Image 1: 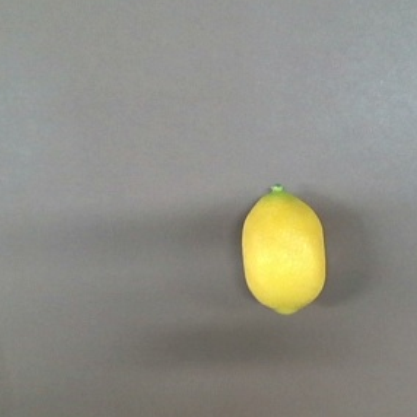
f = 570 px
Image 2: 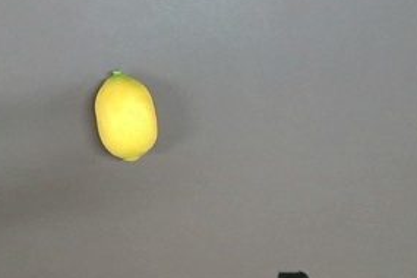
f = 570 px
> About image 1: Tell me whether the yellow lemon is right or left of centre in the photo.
Right
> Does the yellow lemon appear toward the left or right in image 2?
Left
